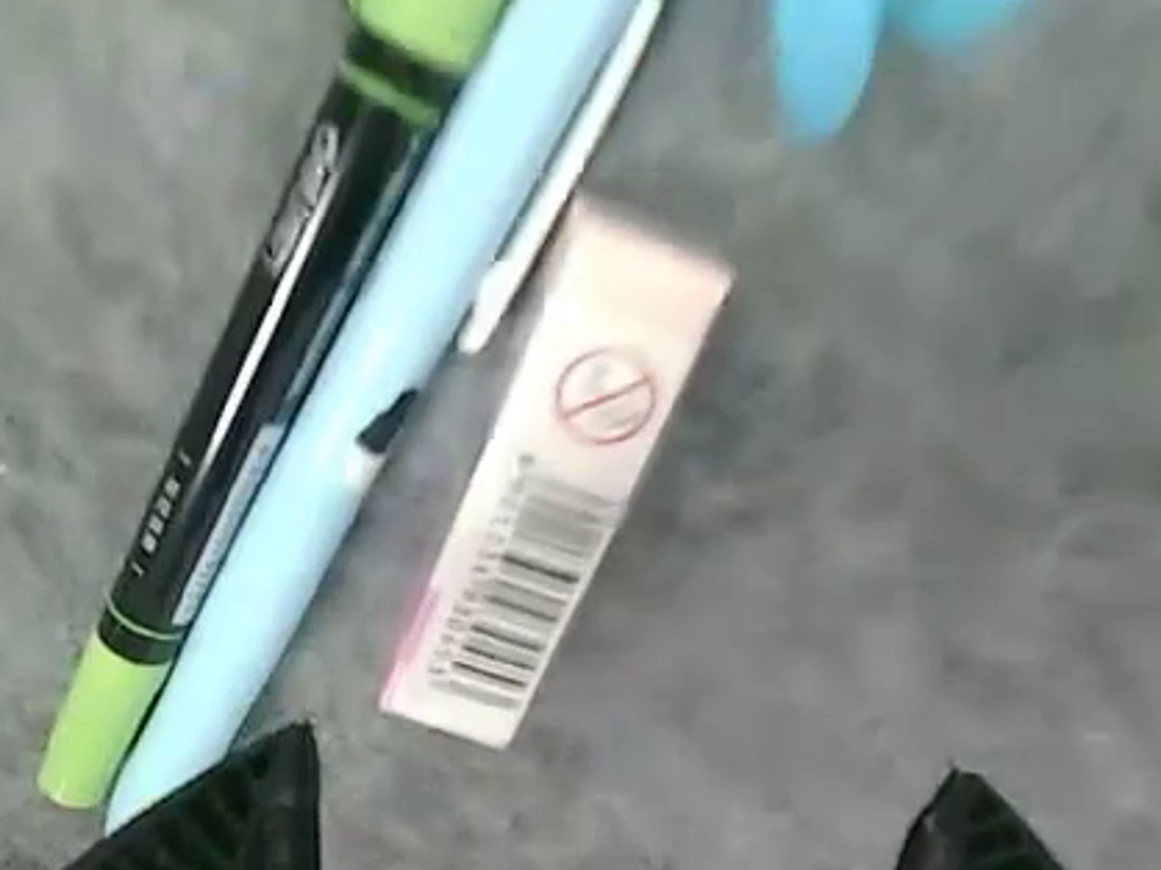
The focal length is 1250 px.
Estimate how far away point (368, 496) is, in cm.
14.5
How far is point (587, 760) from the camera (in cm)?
16.0
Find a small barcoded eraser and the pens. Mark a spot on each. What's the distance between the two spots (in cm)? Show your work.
Small barcoded eraser: pixel (559, 501), depth ≈ 12.8 cm
Pens: pixel (348, 351), depth ≈ 12.9 cm
Offset in the image plane ≈ 2.7 cm
Depth offset = 12.9 − 12.8 = 0.1 cm
Distance = √(offset in the image plane² + depth offset²) = √(2.7² + 0.1²) = 2.7 cm
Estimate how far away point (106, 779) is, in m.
0.158
